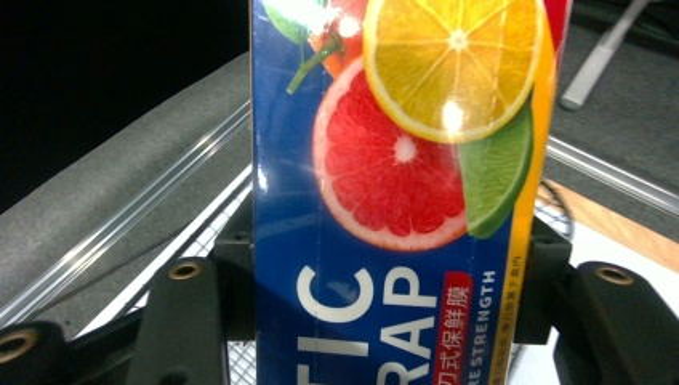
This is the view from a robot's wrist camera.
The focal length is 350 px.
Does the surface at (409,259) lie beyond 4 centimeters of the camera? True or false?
true

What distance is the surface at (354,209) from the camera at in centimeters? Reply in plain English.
The scene depth at the surface at (354,209) is 5.6 centimeters.

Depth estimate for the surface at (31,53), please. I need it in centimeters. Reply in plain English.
The camera is separated from the surface at (31,53) by 74.6 centimeters.

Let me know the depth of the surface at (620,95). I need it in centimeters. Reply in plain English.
From the viewpoint of this photo, the surface at (620,95) is 130.3 centimeters away.

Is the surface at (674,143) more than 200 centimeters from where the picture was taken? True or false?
false

